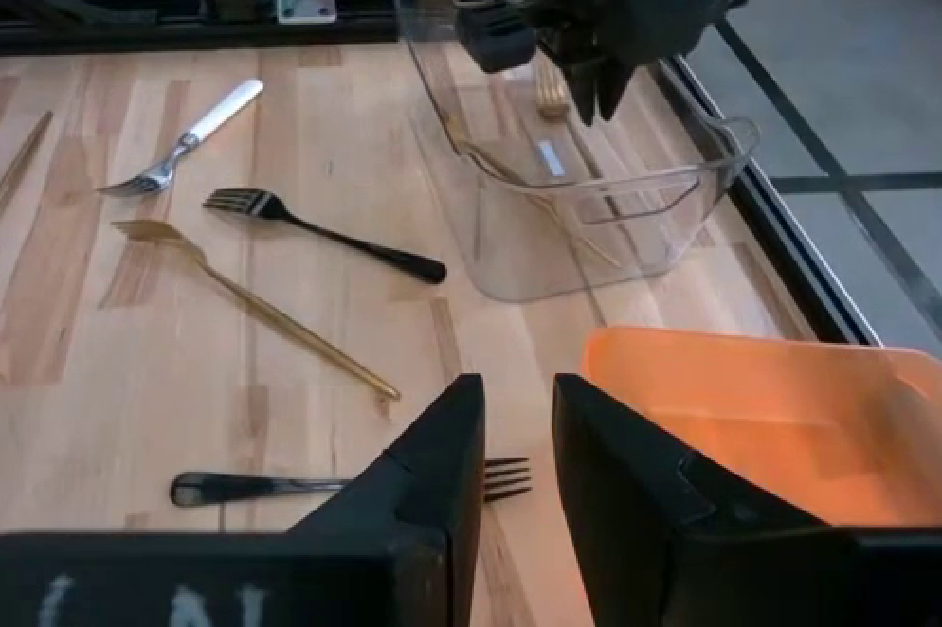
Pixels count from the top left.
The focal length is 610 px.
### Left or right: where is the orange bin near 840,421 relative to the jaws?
Right

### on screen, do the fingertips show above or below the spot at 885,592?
Above

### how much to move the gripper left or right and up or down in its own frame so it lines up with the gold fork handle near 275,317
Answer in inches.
5.2 in left and 3.4 in down

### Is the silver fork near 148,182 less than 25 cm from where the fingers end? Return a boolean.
False

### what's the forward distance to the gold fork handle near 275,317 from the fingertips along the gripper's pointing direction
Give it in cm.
24.5 cm

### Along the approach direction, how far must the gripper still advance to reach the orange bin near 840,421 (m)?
0.199 m

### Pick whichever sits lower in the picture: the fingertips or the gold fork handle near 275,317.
The fingertips

